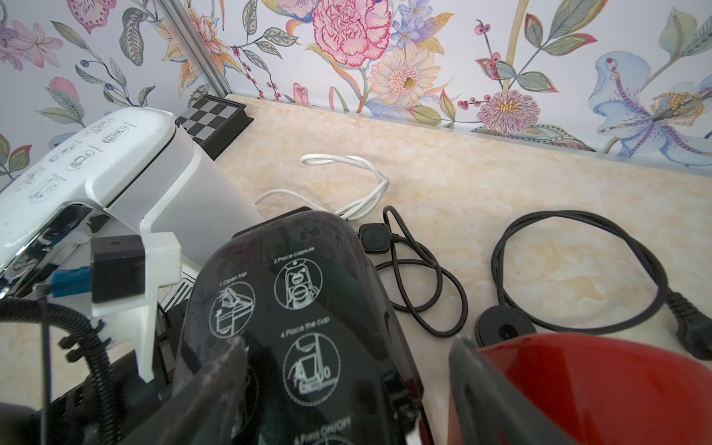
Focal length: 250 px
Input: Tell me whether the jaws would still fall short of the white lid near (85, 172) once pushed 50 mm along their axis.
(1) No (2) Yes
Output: 2
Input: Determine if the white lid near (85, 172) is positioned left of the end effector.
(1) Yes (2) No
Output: 1
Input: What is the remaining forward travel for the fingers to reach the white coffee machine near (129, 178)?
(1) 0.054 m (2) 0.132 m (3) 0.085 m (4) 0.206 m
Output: 2
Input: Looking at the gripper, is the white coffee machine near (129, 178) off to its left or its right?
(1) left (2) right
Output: 1
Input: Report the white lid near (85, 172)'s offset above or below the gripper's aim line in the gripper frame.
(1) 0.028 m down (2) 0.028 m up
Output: 2
